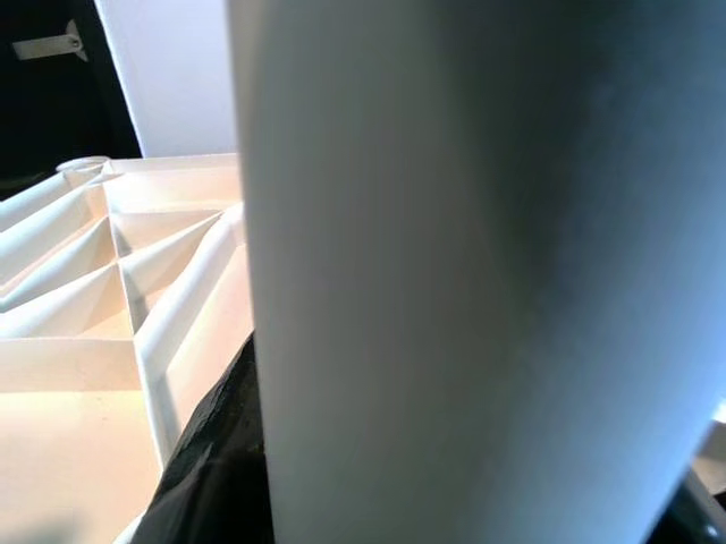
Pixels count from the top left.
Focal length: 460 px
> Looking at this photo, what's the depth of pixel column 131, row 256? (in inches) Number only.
10.6
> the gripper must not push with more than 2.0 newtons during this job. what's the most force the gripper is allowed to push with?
it can push with up to 2.0 newtons.
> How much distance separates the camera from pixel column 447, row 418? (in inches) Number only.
2.4
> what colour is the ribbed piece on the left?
white, with a warm cream tint
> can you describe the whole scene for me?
a big, blurry, smooth grey-white object fills the middle and right of the view, very close to the camera. to its left is a pale ribbed piece with raised walls splitting it into sections, and there's something black below it. a dark area with a small metallic-looking piece shows in the top left corner.
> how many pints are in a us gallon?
8 pints
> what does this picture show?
it's a close-up where a blurry, smooth pale object blocks much of the view, with a white ribbed piece visible on the left.
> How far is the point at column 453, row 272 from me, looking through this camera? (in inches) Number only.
2.1
